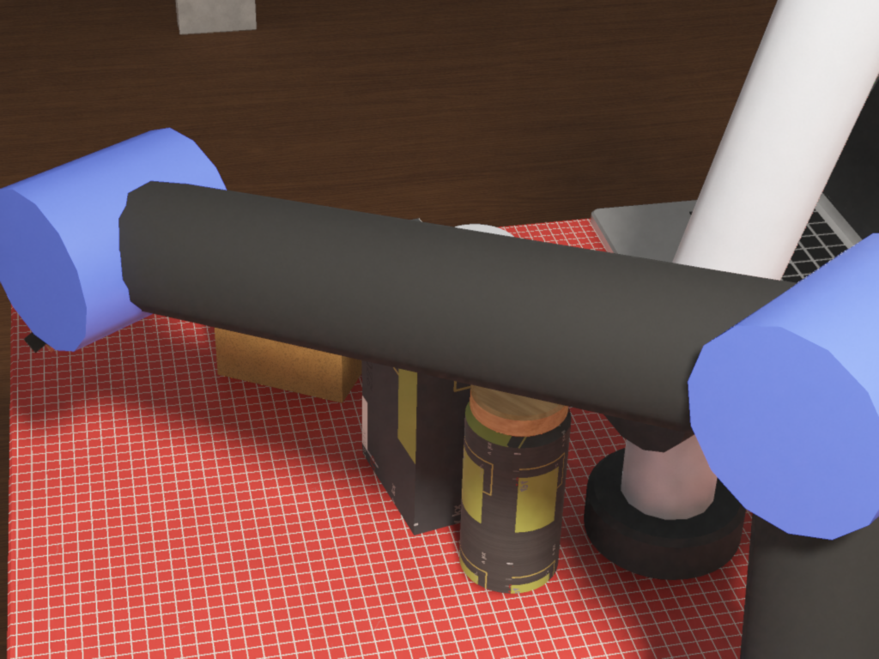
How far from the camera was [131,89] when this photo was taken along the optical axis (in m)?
3.551

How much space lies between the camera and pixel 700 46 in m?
3.830

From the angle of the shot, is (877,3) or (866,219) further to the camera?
(866,219)

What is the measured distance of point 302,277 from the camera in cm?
67.3

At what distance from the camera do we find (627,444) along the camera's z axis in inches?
37.49

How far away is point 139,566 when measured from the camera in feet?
3.142

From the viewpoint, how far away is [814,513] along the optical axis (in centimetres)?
55.8

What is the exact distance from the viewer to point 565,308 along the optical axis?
1.995 ft

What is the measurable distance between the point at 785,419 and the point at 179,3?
340.9cm

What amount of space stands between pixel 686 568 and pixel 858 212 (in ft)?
1.511

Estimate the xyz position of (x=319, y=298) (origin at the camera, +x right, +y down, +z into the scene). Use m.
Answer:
(-0.053, -0.014, 0.669)

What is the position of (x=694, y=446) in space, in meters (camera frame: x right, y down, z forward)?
(0.155, 0.071, 0.921)

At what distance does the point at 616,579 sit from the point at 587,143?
249.9 centimetres

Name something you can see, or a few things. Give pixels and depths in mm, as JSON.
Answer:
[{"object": "jar", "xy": [512, 489], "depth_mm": 890}]

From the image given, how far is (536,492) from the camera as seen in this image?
0.894 meters

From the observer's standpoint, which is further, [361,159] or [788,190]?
[361,159]

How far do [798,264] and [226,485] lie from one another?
1.700ft

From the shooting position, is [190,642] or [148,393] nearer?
[190,642]
